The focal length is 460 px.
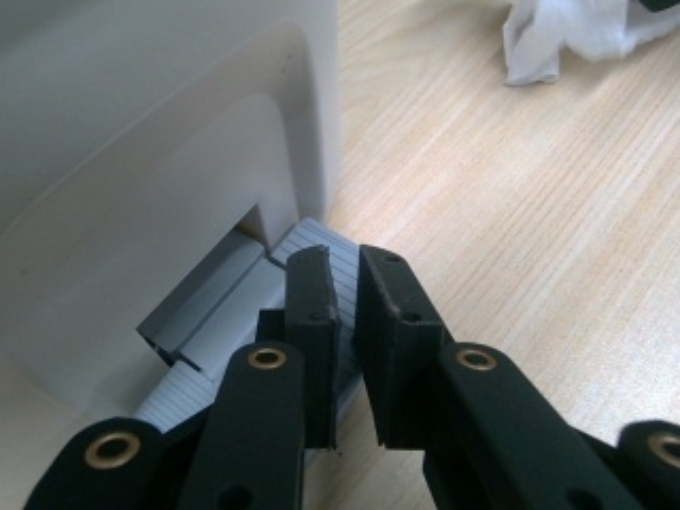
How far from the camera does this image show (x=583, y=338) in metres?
0.120

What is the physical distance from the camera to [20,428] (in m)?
0.065

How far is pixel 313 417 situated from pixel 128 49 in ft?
0.203

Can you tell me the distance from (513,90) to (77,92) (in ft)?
0.542

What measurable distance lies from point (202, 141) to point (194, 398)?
48 mm

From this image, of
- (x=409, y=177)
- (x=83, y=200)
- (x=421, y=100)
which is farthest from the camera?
(x=421, y=100)

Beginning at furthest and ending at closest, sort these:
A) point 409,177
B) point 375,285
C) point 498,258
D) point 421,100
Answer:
point 421,100 → point 409,177 → point 498,258 → point 375,285

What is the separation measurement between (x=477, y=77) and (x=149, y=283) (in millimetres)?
162

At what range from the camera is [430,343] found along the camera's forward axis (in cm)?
7.0

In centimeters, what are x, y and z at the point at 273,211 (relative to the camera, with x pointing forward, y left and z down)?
(10.0, 1.5, -1.0)

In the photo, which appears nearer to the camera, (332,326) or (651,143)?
(332,326)

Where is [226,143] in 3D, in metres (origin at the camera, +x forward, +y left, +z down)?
(0.086, 0.022, -0.021)

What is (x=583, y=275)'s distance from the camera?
131mm

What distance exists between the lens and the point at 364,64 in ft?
0.658

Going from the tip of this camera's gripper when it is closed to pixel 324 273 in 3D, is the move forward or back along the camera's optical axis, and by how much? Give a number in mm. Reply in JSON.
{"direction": "back", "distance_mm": 24}

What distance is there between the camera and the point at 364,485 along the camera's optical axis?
0.103 metres

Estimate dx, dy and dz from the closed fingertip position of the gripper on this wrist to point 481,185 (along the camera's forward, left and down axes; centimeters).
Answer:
(4.0, -4.5, -2.9)

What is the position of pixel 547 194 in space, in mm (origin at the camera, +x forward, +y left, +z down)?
(149, -64, -19)

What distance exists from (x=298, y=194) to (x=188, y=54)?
4.4cm

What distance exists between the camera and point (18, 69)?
50 millimetres

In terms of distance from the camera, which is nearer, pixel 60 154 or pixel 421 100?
pixel 60 154

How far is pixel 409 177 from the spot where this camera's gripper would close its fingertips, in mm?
60

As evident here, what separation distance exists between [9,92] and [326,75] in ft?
0.210

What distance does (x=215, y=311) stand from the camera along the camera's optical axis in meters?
0.097

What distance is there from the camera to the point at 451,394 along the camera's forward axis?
6.2 centimetres

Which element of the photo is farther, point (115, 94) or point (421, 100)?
point (421, 100)

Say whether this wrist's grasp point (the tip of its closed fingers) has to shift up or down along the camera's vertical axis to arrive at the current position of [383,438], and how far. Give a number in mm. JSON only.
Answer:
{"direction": "down", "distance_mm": 24}
